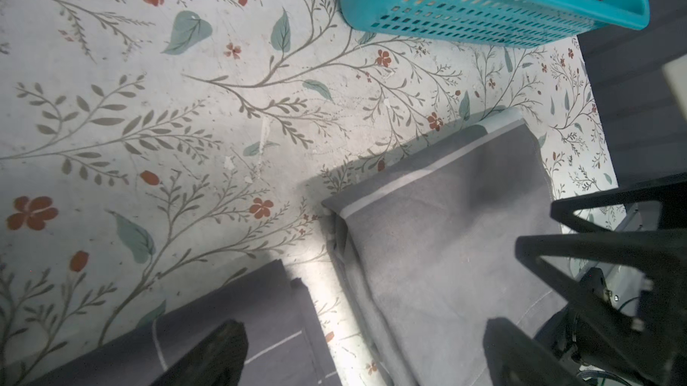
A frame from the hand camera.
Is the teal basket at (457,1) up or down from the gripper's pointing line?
up
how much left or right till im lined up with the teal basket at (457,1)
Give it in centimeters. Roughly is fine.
7 centimeters to the right
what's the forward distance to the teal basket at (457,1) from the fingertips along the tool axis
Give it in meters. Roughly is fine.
roughly 0.16 meters
